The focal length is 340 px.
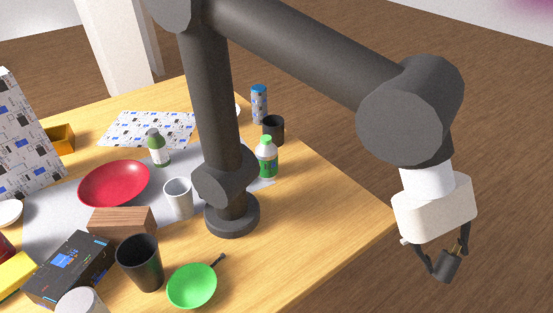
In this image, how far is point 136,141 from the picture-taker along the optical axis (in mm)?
1100

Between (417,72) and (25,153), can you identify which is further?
(25,153)

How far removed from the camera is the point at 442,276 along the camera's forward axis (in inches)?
20.27

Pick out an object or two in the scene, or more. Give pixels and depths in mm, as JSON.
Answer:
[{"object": "bottle", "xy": [158, 149], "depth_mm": 956}, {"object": "plug", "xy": [447, 264], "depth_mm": 512}, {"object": "bowl", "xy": [191, 285], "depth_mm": 710}, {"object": "cup", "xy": [182, 201], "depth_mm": 793}]

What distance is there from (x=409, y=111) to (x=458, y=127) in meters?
2.555

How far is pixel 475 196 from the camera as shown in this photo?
2.054 metres

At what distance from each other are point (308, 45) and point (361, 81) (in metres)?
0.082

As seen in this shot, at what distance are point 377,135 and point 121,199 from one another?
73.4cm

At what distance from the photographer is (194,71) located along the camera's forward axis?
22.02 inches

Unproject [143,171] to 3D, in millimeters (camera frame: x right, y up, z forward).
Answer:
(-380, -44, 958)

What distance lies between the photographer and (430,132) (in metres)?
0.384

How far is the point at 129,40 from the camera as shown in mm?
2453

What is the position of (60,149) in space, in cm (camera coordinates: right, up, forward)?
(-66.4, 2.3, 103.7)

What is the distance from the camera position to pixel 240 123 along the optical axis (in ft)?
3.847

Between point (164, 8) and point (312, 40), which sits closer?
point (312, 40)

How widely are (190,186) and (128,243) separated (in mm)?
186

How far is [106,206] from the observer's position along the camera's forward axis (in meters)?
0.868

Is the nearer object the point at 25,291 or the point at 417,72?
the point at 417,72
